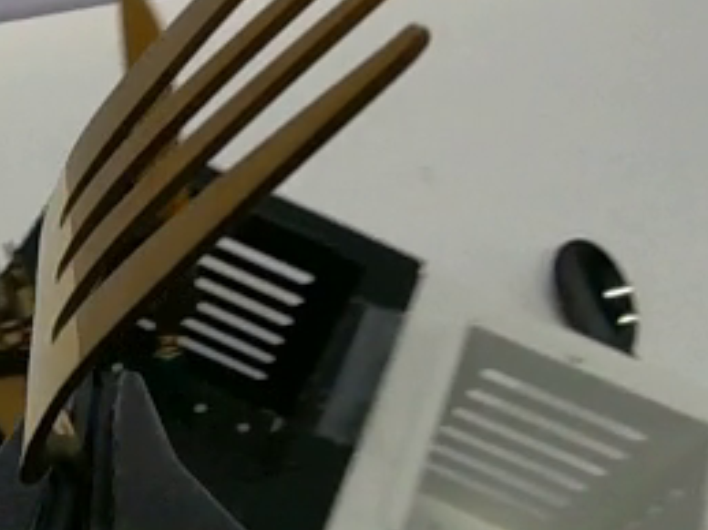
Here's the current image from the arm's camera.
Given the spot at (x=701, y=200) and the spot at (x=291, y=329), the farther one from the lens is the spot at (x=701, y=200).
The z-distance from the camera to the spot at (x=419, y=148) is 53.4 centimetres.
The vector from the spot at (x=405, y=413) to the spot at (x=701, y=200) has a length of 31.6 centimetres.
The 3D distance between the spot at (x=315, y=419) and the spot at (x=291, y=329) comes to 7.0 centimetres.
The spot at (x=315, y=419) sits 28.6 centimetres from the camera.
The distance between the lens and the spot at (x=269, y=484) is 27.3 centimetres.
